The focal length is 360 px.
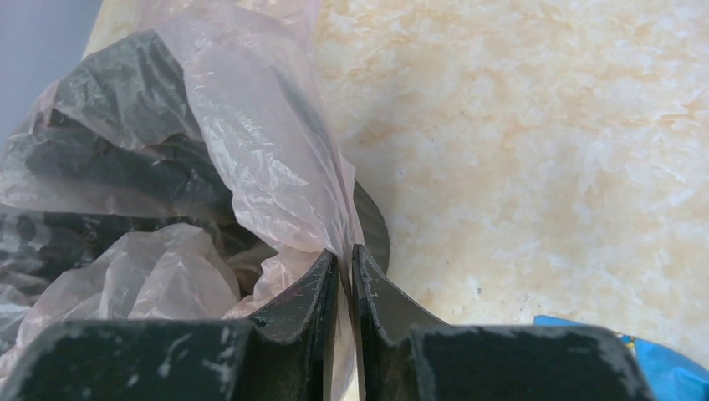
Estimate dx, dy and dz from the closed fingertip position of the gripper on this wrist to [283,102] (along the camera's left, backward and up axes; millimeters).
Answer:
(28, -14, 66)

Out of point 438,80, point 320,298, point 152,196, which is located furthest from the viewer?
point 438,80

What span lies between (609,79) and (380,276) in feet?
1.379

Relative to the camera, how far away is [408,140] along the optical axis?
0.441m

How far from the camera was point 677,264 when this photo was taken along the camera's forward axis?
0.345 meters

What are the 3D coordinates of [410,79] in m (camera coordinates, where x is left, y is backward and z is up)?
(-0.070, -0.453, 0.155)

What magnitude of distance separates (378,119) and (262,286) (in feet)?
1.125

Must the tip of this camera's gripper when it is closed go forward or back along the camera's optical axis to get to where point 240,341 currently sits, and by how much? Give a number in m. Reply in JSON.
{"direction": "back", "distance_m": 0.112}

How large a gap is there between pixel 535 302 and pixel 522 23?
12.64 inches

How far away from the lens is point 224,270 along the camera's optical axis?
264mm

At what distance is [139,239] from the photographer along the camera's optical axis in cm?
23.4

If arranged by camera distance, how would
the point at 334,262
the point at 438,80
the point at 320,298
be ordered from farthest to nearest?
the point at 438,80 > the point at 334,262 > the point at 320,298

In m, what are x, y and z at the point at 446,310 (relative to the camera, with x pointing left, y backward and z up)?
(-0.101, -0.397, -0.118)

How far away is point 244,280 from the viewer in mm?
284

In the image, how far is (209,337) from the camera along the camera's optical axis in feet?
0.107

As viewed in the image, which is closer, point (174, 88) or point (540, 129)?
point (174, 88)

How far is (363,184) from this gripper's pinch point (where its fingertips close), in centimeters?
30.2

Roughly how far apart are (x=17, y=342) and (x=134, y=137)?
13.7 cm

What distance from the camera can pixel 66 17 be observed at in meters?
0.646

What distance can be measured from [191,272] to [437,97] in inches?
13.46

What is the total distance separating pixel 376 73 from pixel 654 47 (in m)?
0.304

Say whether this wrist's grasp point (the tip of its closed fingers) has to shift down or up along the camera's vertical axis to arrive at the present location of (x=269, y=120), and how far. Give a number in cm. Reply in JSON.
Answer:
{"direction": "up", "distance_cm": 5.6}

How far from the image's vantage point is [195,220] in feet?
0.965

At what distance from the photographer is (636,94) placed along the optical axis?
1.244 feet

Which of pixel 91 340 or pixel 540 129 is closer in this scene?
pixel 91 340

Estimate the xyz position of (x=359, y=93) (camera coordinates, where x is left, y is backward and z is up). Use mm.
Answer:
(-6, -469, 141)
